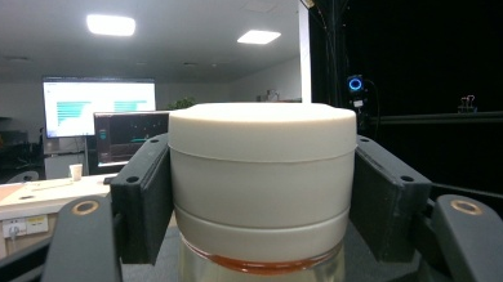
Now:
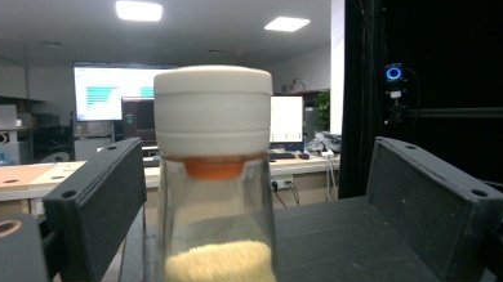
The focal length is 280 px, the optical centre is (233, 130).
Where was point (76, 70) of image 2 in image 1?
[46, 85]
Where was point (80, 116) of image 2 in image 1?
[50, 132]
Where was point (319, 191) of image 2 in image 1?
hidden
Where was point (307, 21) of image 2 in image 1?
[278, 34]
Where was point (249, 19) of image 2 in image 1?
[222, 33]
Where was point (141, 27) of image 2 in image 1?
[113, 41]
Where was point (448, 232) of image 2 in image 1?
on the gripper
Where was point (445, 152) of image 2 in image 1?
[404, 156]
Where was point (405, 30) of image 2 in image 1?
[363, 44]
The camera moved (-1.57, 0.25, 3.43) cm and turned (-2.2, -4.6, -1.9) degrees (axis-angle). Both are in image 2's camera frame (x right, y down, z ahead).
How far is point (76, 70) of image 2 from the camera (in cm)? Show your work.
In image 1: (46, 85)
Lens distortion: small
With the camera's turn undone = (46, 85) rotated by (2.2, 4.6, 1.9) degrees = (77, 71)
Shift in x = 77 - 76 = 1 px, too small to triangulate
Depth by eye ≈ 364.8 cm
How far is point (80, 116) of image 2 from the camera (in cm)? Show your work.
In image 1: (50, 132)
Lens distortion: small
With the camera's turn undone = (50, 132) rotated by (2.2, 4.6, 1.9) degrees = (81, 116)
Shift in x = 81 - 80 = 1 px, too small to triangulate
Depth by eye ≈ 372.7 cm
